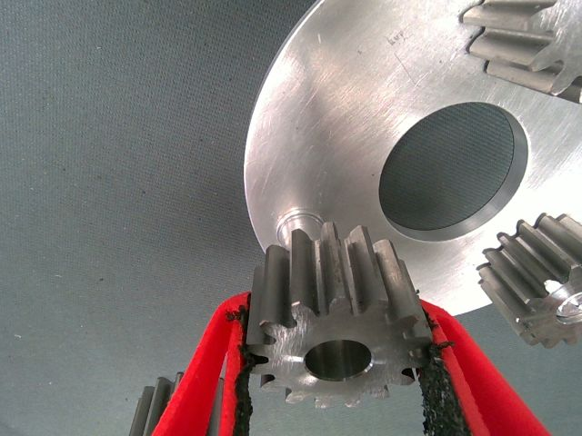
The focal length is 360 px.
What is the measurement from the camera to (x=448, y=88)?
0.103 meters

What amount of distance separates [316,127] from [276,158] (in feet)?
0.051

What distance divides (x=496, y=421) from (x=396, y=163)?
0.083 m

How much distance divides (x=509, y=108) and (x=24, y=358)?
0.212 meters

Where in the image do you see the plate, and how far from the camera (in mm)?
(336,119), 105 mm

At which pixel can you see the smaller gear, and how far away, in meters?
(336, 318), 0.072 meters

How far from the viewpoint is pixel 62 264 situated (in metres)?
0.130

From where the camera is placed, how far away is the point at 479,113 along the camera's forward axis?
0.380 feet

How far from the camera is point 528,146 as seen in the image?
11.7 centimetres

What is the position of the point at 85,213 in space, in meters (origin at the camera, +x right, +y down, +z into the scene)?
(-0.072, -0.003, 0.119)

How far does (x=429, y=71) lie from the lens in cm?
9.9

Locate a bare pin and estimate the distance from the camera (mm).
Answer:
(296, 221), 120 mm

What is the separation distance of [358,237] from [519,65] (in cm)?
5.3

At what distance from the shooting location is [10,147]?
10.5 cm

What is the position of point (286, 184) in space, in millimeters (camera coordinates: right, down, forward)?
(-3, -12, 115)

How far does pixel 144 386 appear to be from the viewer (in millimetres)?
175

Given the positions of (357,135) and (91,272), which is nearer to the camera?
(357,135)

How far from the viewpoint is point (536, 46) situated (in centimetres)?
7.5

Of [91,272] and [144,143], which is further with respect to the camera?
[91,272]

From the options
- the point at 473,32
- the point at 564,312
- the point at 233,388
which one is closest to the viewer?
the point at 233,388
